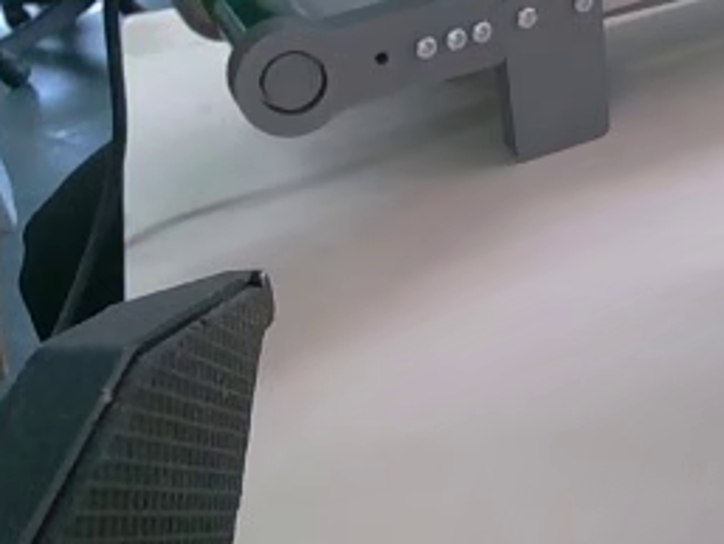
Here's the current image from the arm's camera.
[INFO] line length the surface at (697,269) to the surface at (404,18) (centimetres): 13.1
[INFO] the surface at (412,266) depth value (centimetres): 38.4
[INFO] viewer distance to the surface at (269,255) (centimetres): 40.6
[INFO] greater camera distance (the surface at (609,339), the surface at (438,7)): surface at (438,7)
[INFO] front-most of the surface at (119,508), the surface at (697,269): surface at (119,508)
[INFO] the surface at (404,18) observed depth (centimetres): 38.2
